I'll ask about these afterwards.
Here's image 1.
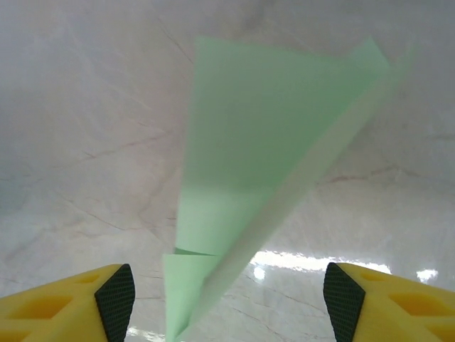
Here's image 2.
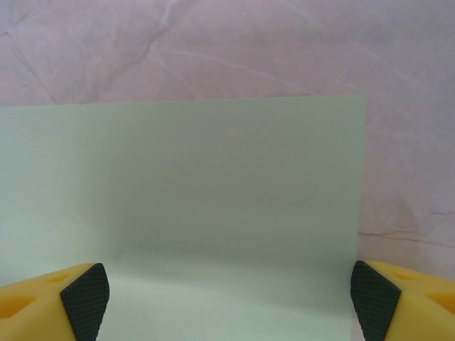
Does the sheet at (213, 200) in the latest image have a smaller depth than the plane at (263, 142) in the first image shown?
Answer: Yes.
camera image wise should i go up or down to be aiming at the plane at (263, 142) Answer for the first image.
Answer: Up.
